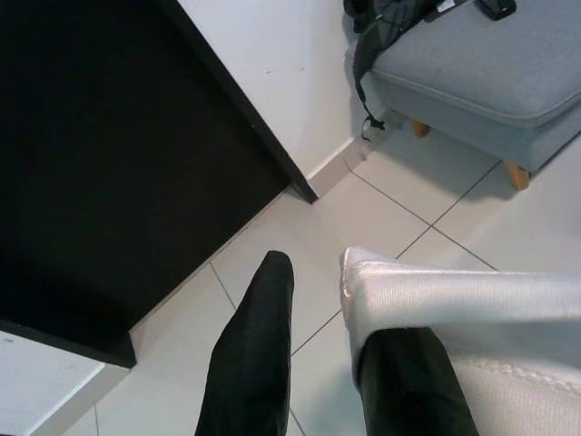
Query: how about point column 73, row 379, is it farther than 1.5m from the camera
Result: no
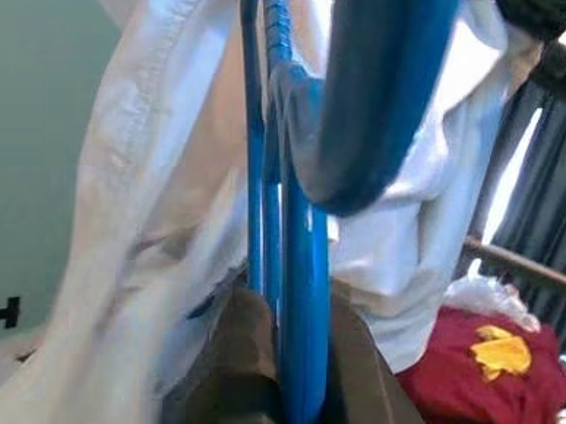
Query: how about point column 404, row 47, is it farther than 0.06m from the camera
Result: yes
